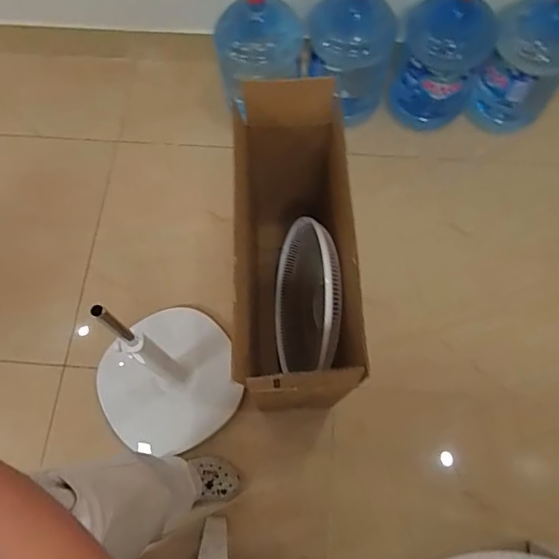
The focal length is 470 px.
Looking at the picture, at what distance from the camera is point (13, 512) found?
1.142 ft

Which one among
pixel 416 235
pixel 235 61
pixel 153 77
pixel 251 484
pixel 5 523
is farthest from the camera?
pixel 153 77

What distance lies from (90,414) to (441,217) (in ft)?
4.076

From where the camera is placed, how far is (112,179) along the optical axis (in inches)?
66.31

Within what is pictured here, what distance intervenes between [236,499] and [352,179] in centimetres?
105.6

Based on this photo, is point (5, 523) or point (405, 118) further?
point (405, 118)

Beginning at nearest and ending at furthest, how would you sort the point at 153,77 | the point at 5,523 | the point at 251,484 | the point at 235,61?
the point at 5,523 → the point at 251,484 → the point at 235,61 → the point at 153,77

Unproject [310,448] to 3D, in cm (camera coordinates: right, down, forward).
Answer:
(8.5, 46.2, 127.4)

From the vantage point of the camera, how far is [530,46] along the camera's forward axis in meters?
1.300

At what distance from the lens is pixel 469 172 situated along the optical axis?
60.54 inches

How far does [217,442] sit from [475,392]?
2.457 ft

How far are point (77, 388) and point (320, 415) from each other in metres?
0.708

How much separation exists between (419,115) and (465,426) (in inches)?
40.27

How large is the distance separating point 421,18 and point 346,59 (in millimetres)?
260

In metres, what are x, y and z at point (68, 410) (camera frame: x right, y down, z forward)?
(-0.604, 0.375, 1.332)

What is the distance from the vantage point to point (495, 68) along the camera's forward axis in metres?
1.373

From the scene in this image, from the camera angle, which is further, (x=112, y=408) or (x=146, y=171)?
(x=146, y=171)

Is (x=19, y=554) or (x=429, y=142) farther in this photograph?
(x=429, y=142)

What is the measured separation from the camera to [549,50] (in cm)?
128.3

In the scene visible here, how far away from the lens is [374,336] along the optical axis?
1.478 metres

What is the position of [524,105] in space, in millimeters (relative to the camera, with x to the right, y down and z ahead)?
(761, -541, 1446)

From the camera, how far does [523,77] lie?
1.351 m

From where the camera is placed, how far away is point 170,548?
118.0 centimetres
